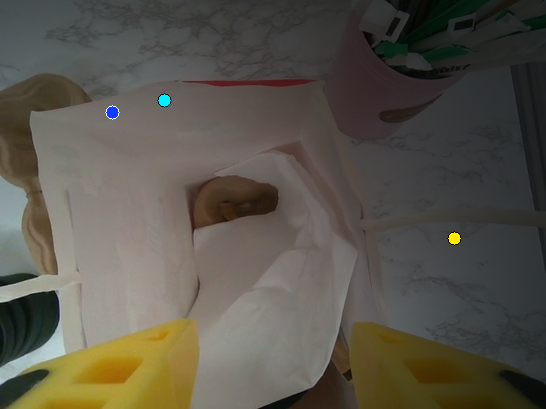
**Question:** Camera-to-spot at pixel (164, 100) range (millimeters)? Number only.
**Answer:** 135

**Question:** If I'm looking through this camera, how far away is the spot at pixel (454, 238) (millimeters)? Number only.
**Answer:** 383

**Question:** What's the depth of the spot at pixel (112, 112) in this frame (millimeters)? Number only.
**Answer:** 136

